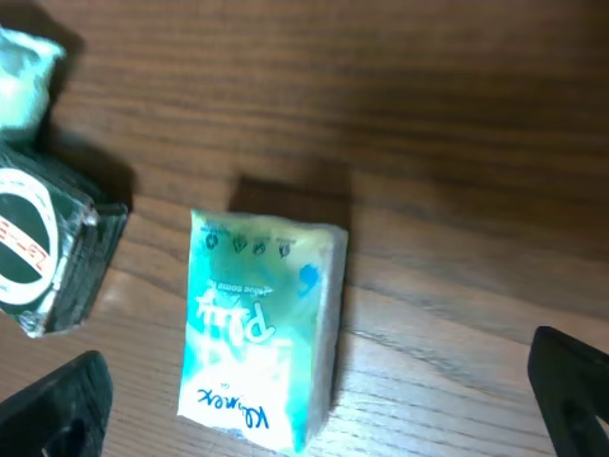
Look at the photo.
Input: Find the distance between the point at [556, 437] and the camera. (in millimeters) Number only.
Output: 84
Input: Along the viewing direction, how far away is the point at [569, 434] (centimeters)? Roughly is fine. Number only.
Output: 8
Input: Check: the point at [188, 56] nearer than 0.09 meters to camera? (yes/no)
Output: no
